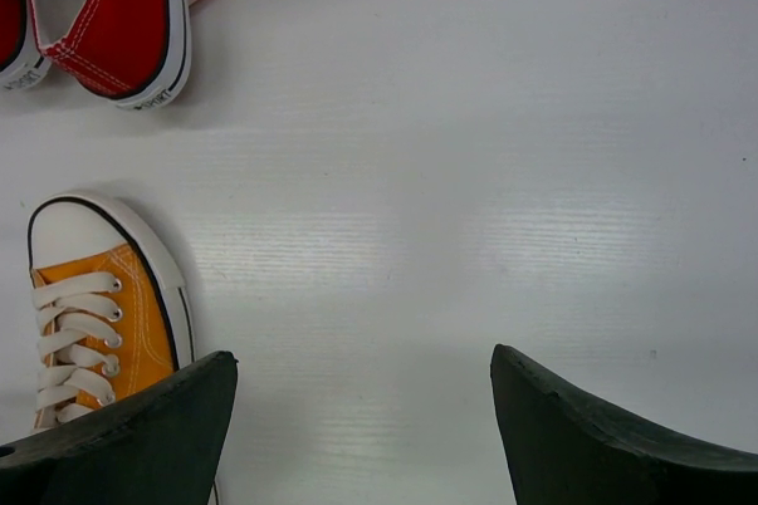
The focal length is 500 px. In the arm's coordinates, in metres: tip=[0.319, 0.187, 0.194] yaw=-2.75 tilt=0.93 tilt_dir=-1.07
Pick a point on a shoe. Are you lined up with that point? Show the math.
Shoe: pixel (123, 42)
Going straight down, the gripper lands at: (410, 338)
Error right in the picture: about -0.135 m
Error up in the picture: about 0.155 m
Picture right, in the arm's axes = (cos(yaw), sin(yaw)) = (cos(-2.75), sin(-2.75)) = (-0.924, -0.382)
Picture up, in the arm's axes = (-sin(yaw), cos(yaw)) = (0.382, -0.924)
Move = error right * picture right + error up * picture up = -0.135 * (-0.924, -0.382) + 0.155 * (0.382, -0.924) = (0.184, -0.092) m
Goal = tip + move = (0.319, 0.187) + (0.184, -0.092) = (0.503, 0.095) m
Length of the move = sqrt(0.184^2 + (-0.092)^2) = 0.206 m
Lined up (within 0.02 m)? 0.206 >= 0.02, so no
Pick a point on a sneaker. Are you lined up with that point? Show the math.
Sneaker: pixel (109, 299)
Going straight down, the gripper lands at: (410, 338)
Error right in the picture: about -0.175 m
Error up in the picture: about 0.026 m
Picture right, in the arm's axes = (cos(yaw), sin(yaw)) = (cos(-2.75), sin(-2.75)) = (-0.924, -0.382)
Picture up, in the arm's axes = (-sin(yaw), cos(yaw)) = (0.382, -0.924)
Move = error right * picture right + error up * picture up = -0.175 * (-0.924, -0.382) + 0.026 * (0.382, -0.924) = (0.172, 0.043) m
Goal = tip + move = (0.319, 0.187) + (0.172, 0.043) = (0.491, 0.230) m
Length of the move = sqrt(0.172^2 + 0.043^2) = 0.177 m
Lined up (within 0.02 m)? 0.177 >= 0.02, so no
